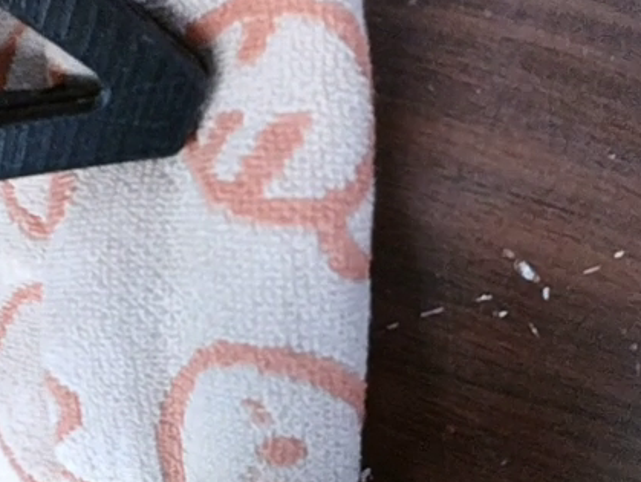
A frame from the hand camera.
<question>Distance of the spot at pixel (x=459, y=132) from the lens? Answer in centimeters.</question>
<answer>8.7 centimetres</answer>
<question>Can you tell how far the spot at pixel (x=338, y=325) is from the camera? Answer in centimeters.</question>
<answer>7.5 centimetres</answer>
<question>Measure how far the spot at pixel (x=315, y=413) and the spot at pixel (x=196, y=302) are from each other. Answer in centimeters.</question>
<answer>2.5 centimetres</answer>
